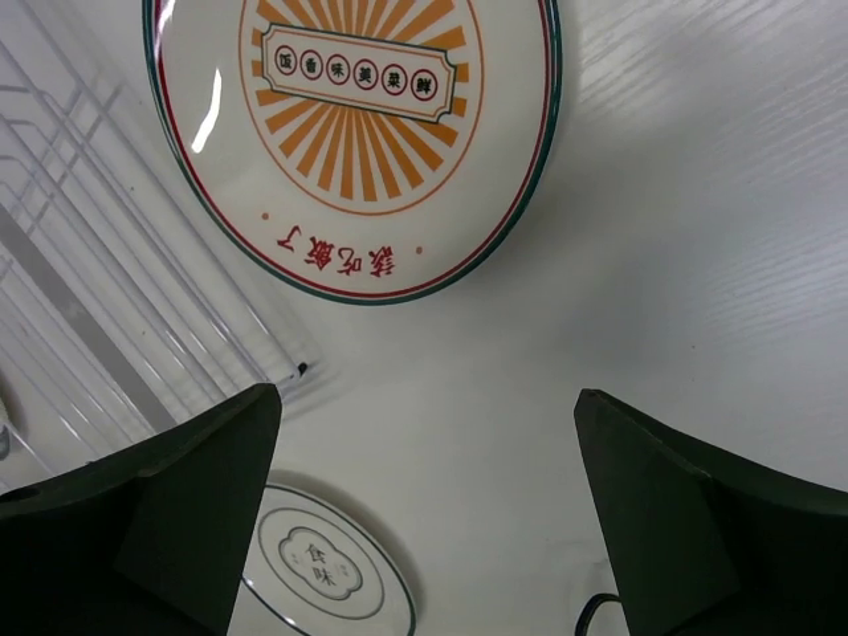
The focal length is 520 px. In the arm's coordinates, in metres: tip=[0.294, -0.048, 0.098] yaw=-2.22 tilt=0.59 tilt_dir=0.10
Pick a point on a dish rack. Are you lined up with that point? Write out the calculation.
Dish rack: pixel (130, 330)
Where the gripper would land: (527, 274)
Offset right in the image ≈ -0.291 m
Offset up in the image ≈ -0.084 m
Image right, in the arm's axes = (cos(yaw), sin(yaw)) = (cos(-2.22), sin(-2.22)) = (-0.605, -0.797)
Image up, in the arm's axes = (-sin(yaw), cos(yaw)) = (0.797, -0.605)
Move = offset right · image right + offset up · image up = -0.291 · (-0.605, -0.797) + (-0.084) · (0.797, -0.605) = (0.109, 0.283) m
Target = tip + move = (0.294, -0.048) + (0.109, 0.283) = (0.403, 0.235) m
Length of the move = √(0.109² + 0.283²) = 0.303 m
Lined up (within 0.02 m)? 0.303 ≥ 0.02, so no
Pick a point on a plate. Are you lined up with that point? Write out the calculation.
Plate: pixel (361, 139)
Where the gripper would land: (527, 274)
Offset right in the image ≈ -0.084 m
Offset up in the image ≈ 0.057 m
Image right, in the arm's axes = (cos(yaw), sin(yaw)) = (cos(-2.22), sin(-2.22)) = (-0.605, -0.797)
Image up, in the arm's axes = (-sin(yaw), cos(yaw)) = (0.797, -0.605)
Move = offset right · image right + offset up · image up = -0.084 · (-0.605, -0.797) + 0.057 · (0.797, -0.605) = (0.096, 0.032) m
Target = tip + move = (0.294, -0.048) + (0.096, 0.032) = (0.390, -0.016) m
Length of the move = √(0.096² + 0.032²) = 0.101 m
Lined up (within 0.02 m)? 0.101 ≥ 0.02, so no
